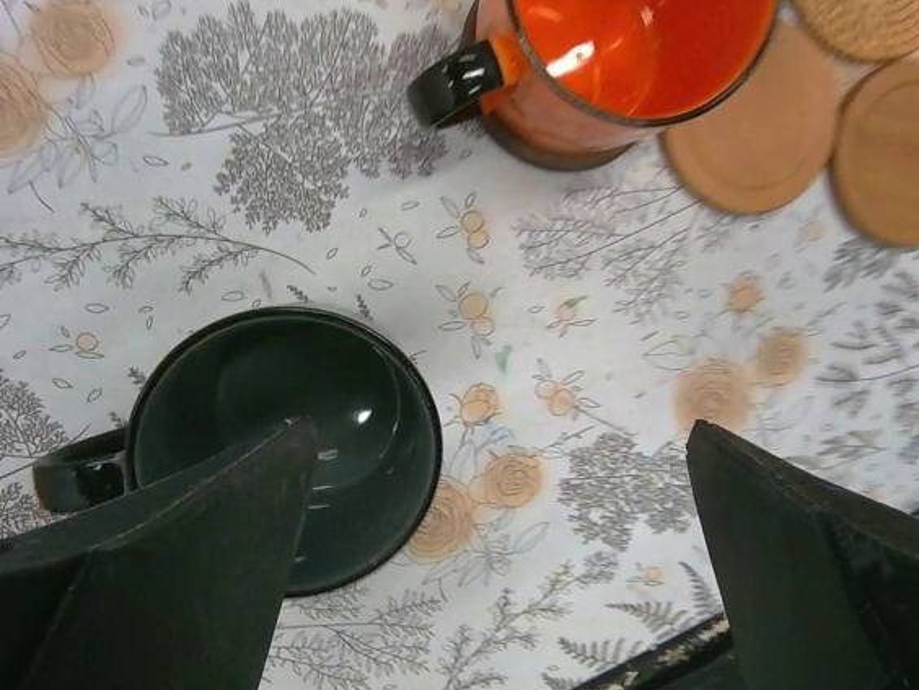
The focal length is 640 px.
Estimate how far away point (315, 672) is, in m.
0.290
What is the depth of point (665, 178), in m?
0.293
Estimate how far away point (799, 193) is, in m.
0.303
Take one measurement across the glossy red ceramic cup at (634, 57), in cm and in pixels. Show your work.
Actual span ≈ 9.6 cm
Edge pixels: (447, 57), (756, 57)
Span in pixels = 756 - 447 = 309 px
